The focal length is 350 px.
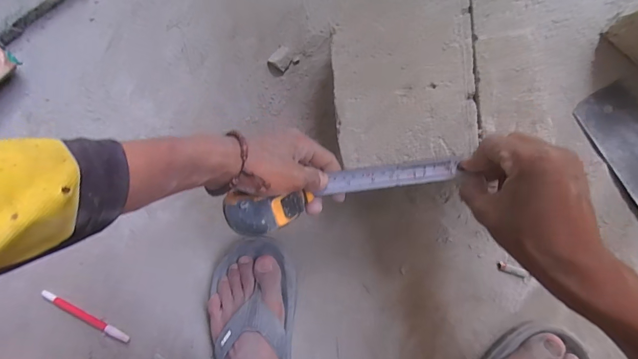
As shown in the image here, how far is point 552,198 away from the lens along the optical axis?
0.251 metres

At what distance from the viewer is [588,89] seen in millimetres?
422

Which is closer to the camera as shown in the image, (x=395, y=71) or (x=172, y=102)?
(x=395, y=71)

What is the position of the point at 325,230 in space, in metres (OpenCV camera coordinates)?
(0.009, 0.067, 0.461)

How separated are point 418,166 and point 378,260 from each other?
156 millimetres

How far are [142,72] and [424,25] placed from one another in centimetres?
38.4

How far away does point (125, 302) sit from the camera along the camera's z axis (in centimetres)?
49.9

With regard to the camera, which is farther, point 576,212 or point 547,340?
point 547,340

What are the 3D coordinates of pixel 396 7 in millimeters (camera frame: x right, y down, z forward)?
(78, -172, 356)

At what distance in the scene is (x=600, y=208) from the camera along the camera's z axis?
1.398ft

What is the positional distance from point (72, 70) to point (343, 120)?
0.424 meters

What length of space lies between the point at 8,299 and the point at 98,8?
447 mm

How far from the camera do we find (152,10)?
50.3 cm

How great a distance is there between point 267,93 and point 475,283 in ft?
1.188

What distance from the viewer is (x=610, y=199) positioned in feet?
1.378

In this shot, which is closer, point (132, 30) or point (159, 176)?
point (159, 176)

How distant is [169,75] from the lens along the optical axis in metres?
0.493

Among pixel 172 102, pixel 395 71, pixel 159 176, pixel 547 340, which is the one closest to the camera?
pixel 159 176

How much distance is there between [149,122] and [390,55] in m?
0.344

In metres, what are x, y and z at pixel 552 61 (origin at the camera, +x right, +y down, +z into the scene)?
(0.282, -0.142, 0.428)

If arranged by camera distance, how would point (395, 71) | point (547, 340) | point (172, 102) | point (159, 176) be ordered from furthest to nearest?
point (172, 102), point (547, 340), point (395, 71), point (159, 176)

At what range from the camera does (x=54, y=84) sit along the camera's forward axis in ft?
1.710

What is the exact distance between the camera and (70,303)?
1.642ft
